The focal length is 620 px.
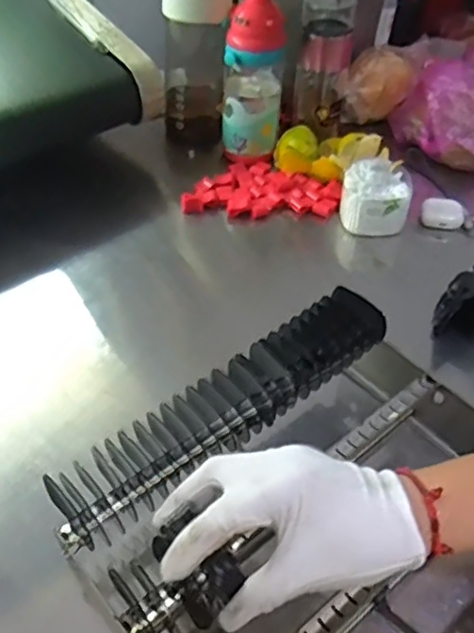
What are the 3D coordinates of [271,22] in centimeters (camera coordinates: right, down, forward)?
(4.0, -33.9, 72.2)

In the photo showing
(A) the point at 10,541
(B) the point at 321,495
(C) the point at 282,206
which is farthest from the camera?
(C) the point at 282,206

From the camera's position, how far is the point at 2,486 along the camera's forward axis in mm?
501

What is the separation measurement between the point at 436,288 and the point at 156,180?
439 mm

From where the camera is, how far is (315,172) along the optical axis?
792 mm

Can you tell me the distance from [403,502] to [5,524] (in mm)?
316

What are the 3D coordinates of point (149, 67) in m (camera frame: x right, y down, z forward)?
(-0.109, -0.309, 0.769)

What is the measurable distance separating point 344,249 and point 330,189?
79mm

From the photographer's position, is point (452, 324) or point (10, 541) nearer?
point (10, 541)

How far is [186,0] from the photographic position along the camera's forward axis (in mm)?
736

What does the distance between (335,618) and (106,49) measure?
68.9cm

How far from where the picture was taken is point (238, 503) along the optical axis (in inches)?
13.38

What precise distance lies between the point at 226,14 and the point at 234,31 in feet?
0.092

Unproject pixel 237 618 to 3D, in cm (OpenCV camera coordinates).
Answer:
(0.0, 17.0, 34.3)

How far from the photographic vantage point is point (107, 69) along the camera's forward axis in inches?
30.34

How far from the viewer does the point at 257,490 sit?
34.3 centimetres

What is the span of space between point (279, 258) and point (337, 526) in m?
0.689

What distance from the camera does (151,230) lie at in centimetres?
100.6

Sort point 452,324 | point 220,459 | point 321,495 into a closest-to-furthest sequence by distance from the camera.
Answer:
point 321,495 → point 220,459 → point 452,324

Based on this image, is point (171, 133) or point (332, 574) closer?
point (332, 574)

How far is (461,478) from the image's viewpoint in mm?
385

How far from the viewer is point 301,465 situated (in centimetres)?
35.3

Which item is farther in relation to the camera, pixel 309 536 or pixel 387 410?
pixel 387 410
